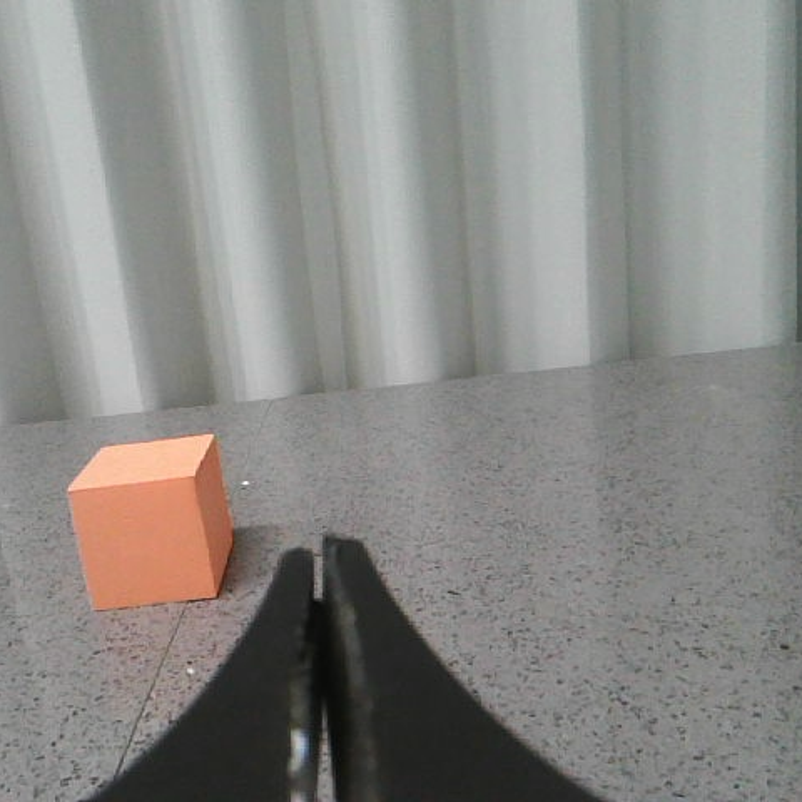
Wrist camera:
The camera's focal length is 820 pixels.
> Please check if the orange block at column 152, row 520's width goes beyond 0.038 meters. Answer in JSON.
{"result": true}
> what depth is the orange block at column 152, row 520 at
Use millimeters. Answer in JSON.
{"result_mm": 382}
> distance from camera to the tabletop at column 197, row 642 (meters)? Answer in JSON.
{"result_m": 0.35}
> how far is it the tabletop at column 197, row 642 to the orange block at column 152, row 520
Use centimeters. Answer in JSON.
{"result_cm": 6}
